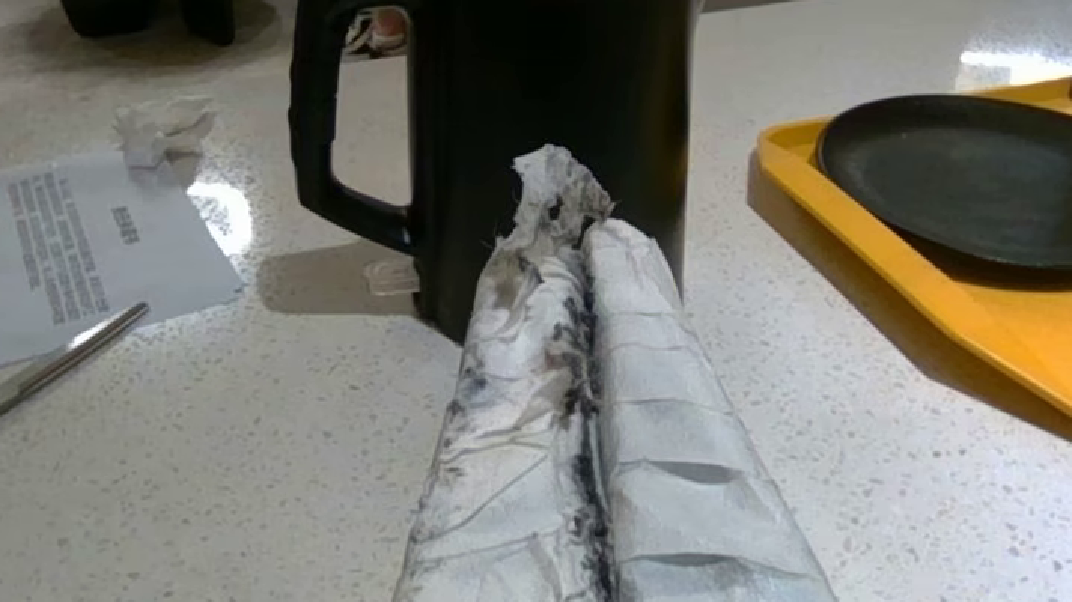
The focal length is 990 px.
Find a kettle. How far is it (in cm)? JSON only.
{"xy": [542, 86], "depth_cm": 39.6}
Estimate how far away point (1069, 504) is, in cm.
39.4
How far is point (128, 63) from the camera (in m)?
2.732
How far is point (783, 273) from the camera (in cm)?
52.8
